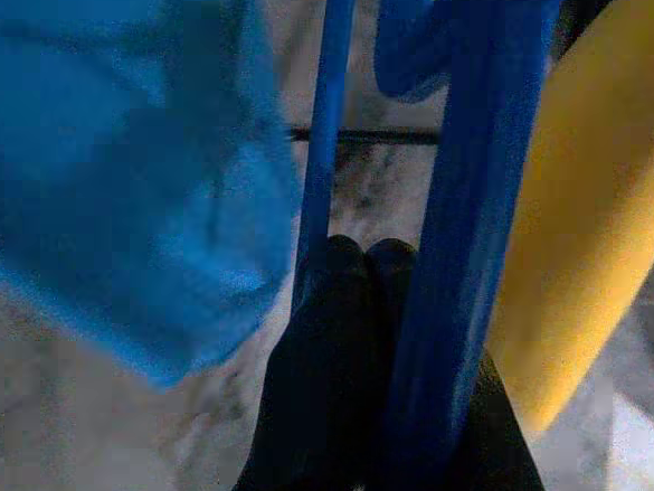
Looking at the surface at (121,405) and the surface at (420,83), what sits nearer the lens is the surface at (420,83).
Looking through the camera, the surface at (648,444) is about 649 millimetres away.
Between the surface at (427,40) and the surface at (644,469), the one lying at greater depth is the surface at (644,469).
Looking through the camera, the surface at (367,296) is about 72 millimetres away.
